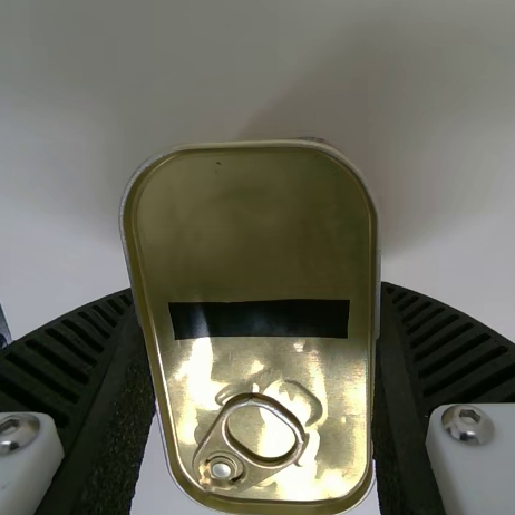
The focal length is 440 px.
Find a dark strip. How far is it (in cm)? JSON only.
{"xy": [310, 318], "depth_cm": 9.8}
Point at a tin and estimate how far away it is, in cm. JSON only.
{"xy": [250, 245], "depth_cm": 9.4}
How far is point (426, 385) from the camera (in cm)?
7.9
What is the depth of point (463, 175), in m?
0.143
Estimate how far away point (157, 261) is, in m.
0.095
